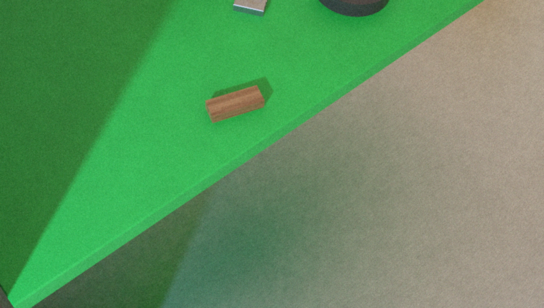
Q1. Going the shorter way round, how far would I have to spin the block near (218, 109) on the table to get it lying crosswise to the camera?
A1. About 24°.

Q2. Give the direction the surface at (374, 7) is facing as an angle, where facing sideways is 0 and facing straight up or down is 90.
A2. About 0°.

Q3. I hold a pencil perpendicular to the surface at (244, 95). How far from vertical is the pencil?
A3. About 0°.

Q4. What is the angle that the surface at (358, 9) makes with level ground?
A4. About 90°.

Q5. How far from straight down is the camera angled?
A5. About 31°.

